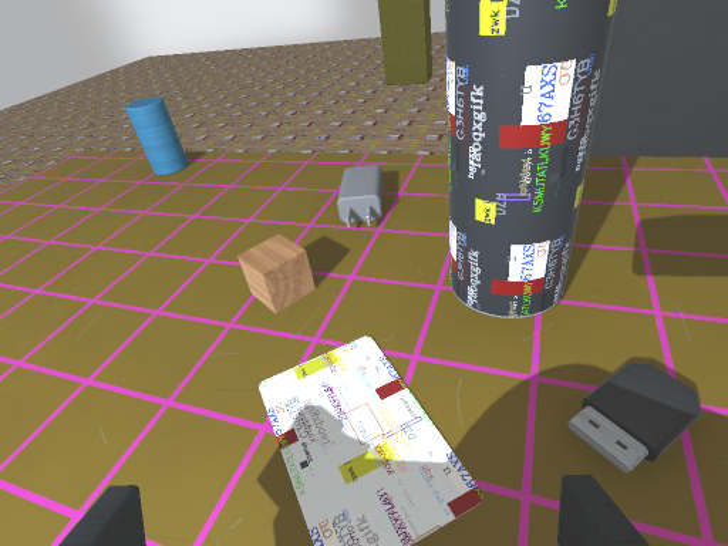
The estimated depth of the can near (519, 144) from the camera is 15cm.
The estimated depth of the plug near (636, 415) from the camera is 15cm.
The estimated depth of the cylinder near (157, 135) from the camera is 38cm.
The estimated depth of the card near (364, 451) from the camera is 16cm.
